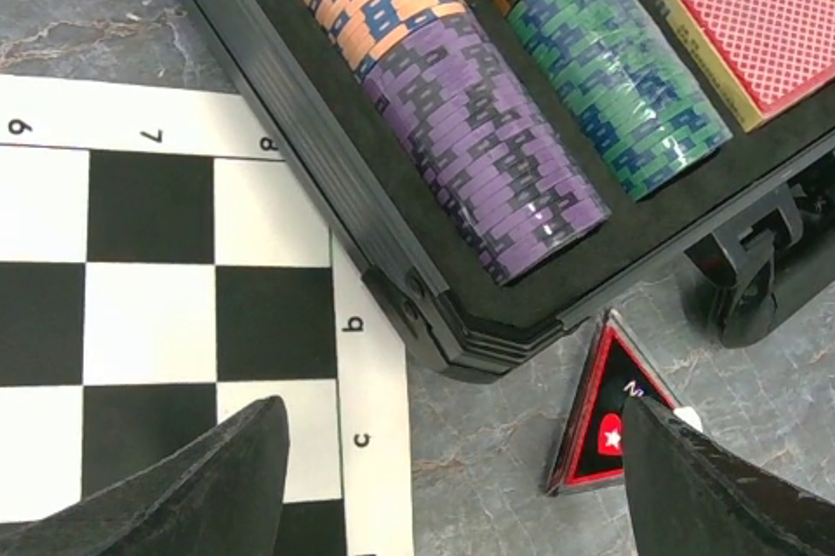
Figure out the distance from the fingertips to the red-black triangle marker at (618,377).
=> 0.128 m.
